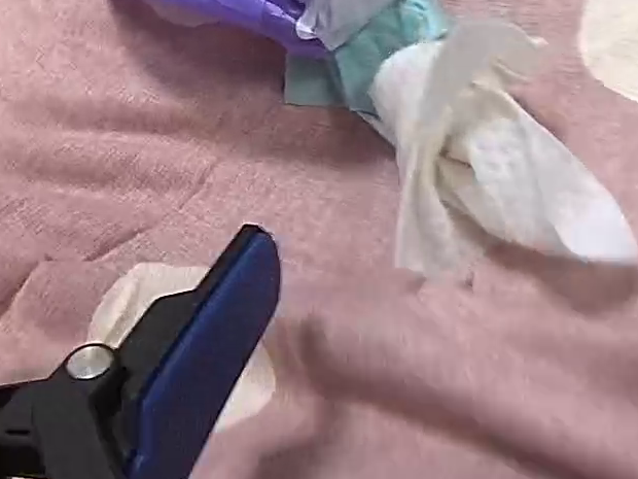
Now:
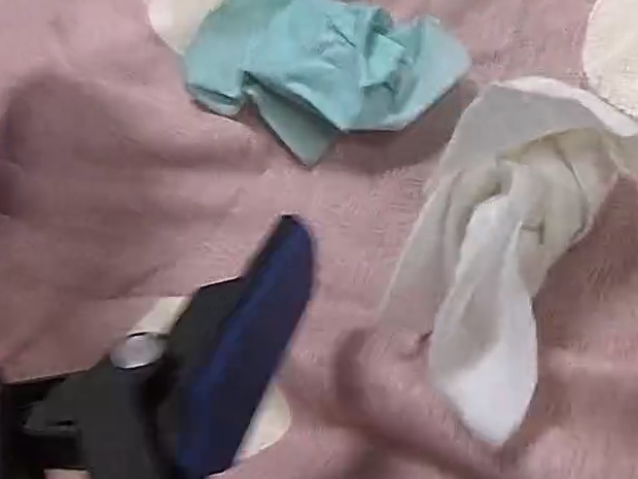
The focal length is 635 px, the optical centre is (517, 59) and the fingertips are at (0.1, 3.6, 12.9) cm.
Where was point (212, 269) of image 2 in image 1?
[185, 240]
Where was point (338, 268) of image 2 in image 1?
[319, 239]
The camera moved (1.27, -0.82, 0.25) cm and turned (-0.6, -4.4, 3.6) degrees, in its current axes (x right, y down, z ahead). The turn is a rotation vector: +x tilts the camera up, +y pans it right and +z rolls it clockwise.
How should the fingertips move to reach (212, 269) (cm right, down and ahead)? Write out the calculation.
In image 1: (185, 240)
Lens distortion: large, but it mostly cancels out here
Corrected for the turn = (185, 240) rotated by (0.6, 4.4, -3.6) degrees = (257, 245)
Disparity in x = 257 − 212 = 45 px
Pixels from centre = 257 − 517 = -260 px
Depth = (focal length × move right − pixels from centre × move ahead) / disparity = (635 × 1.27 − (-260) × 0.25) / 45 = (806.45 − (-65)) / 45 = 871.45 / 45 = 19.4 cm
Right of the camera ≈ -10.6 cm
Down from the camera ≈ 7.3 cm
From the fingertips = (right, down, depth) − fingertips = (-10.6, 7.3, 19.4) − (0.1, 3.6, 12.9) = (-10.7, 3.7, 6.5) cm
Between the fingers? no
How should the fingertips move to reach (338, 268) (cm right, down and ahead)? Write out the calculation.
In image 1: (319, 239)
Lens distortion: large, but it mostly cancels out here
Corrected for the turn = (319, 239) rotated by (0.6, 4.4, -3.6) degrees = (383, 239)
Disparity in x = 383 − 338 = 45 px
Pixels from centre = 383 − 517 = -134 px
Depth = (focal length × move right − pixels from centre × move ahead) / disparity = (635 × 1.27 − (-134) × 0.25) / 45 = (806.45 − (-33.5)) / 45 = 839.95 / 45 = 18.7 cm
Right of the camera ≈ -5.7 cm
Down from the camera ≈ 6.6 cm
From the fingertips = (right, down, depth) − fingertips = (-5.7, 6.6, 18.7) − (0.1, 3.6, 12.9) = (-5.8, 3.0, 5.8) cm
Between the fingers? no
